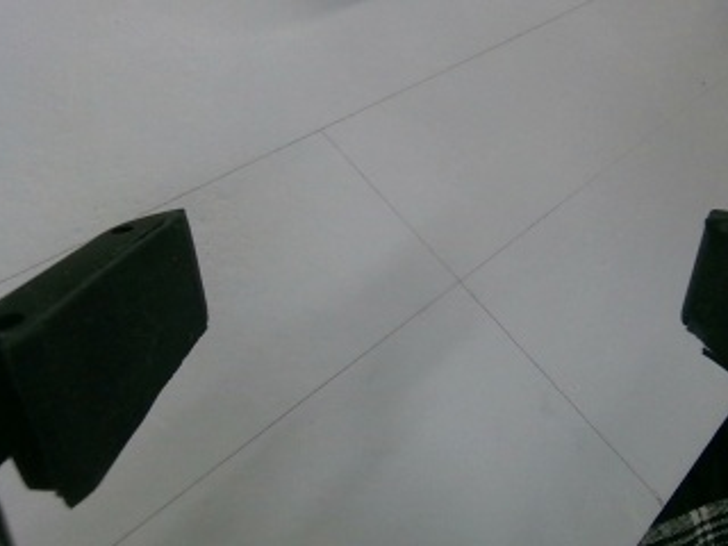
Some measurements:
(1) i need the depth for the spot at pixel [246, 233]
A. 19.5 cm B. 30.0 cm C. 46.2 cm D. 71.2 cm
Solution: A
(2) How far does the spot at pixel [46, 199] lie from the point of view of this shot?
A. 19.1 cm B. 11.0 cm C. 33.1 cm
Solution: A
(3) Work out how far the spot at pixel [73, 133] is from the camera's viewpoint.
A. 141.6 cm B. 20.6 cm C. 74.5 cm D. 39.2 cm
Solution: B
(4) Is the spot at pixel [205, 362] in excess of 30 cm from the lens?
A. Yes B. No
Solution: B
